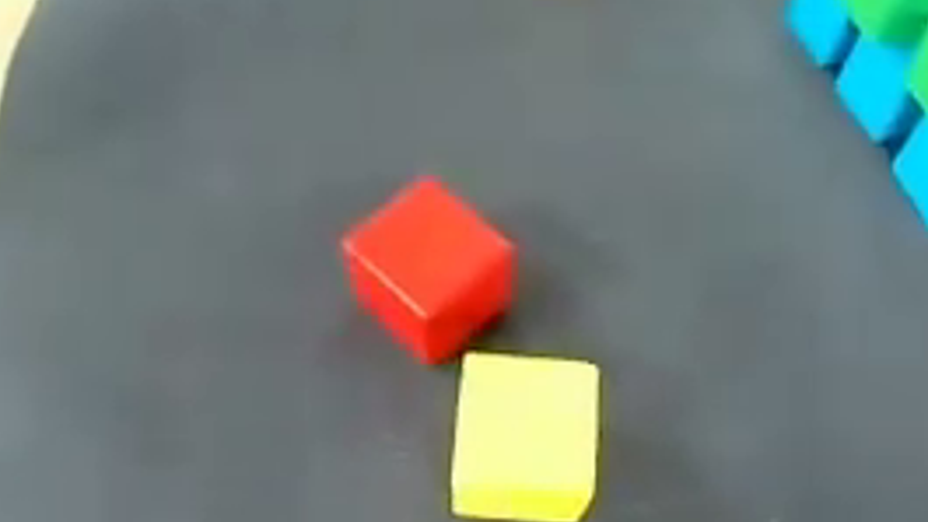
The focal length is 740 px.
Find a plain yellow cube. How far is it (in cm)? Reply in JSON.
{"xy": [523, 467], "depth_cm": 15.0}
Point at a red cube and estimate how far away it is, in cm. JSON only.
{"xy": [428, 261], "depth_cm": 17.3}
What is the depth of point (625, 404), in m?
0.19
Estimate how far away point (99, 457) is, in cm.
17.4
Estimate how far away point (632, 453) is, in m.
0.19
